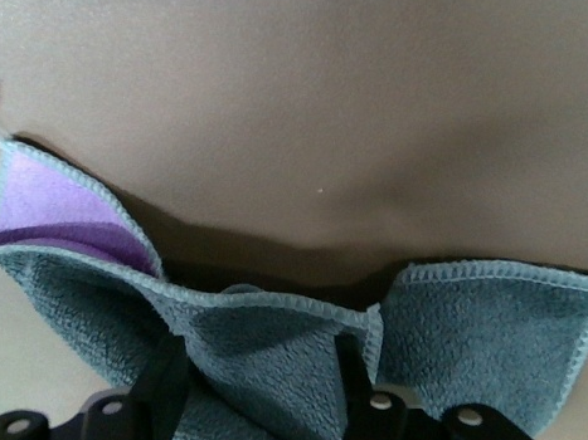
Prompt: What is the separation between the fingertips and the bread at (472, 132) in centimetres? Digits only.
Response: Bread not found.

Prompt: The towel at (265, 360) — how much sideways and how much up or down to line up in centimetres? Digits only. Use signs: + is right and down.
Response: [0.1, 0.3]

